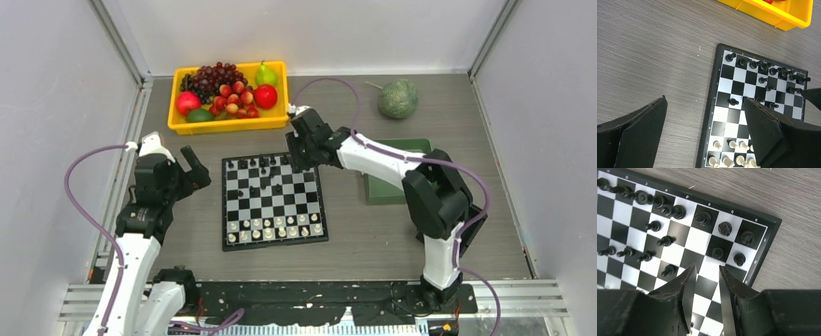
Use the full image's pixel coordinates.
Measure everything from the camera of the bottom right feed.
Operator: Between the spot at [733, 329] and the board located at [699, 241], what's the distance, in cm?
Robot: 13.3 centimetres.
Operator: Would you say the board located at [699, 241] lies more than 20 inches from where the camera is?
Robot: No.
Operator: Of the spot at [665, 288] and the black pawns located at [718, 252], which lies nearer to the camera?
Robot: The spot at [665, 288].
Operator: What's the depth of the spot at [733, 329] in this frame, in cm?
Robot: 7.2 centimetres.
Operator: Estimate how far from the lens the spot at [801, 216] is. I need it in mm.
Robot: 172 millimetres.
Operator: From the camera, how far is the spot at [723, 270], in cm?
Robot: 12.5 centimetres.
